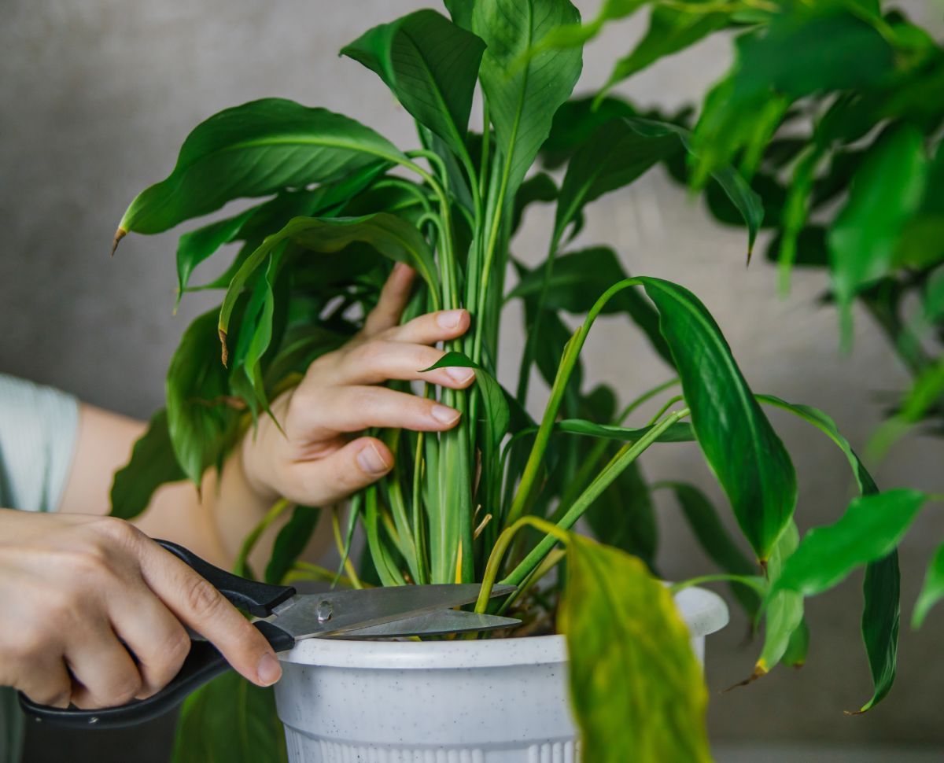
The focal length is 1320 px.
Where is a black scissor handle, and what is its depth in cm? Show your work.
Position in the image: (193, 661)
Opposite edges: (57, 725), (282, 585)
Size in the image = √((282 − 57)² + (725 − 585)²) = 265 px
True size ≈ 11.1 cm
Distance from the camera = focal length × true size ÷ size in the image = 1320 × 11.1 ÷ 265 = 55.3 cm
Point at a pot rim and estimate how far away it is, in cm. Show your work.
Position in the image: (486, 651)
Opposite edges: (282, 659), (724, 617)
Size in the image = √((724 − 282)² + (659 − 617)²) = 444 px
True size ≈ 17.7 cm
Distance from the camera = focal length × true size ÷ size in the image = 1320 × 17.7 ÷ 444 = 52.6 cm
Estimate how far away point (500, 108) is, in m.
0.559
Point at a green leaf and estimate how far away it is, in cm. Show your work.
Position in the image: (875, 570)
Opposite edges: (821, 412), (889, 689)
Size in the image = √((889 − 821)² + (689 − 412)²) = 285 px
True size ≈ 11.0 cm
Distance from the camera = focal length × true size ÷ size in the image = 1320 × 11.0 ÷ 285 = 50.9 cm
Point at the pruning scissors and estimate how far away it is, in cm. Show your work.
Position in the image: (292, 627)
Opposite edges: (20, 698), (510, 585)
Size in the image = √((510 − 20)² + (698 − 585)²) = 503 px
True size ≈ 21.3 cm
Distance from the camera = focal length × true size ÷ size in the image = 1320 × 21.3 ÷ 503 = 55.9 cm
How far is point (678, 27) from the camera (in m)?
0.403
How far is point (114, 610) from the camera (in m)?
0.533
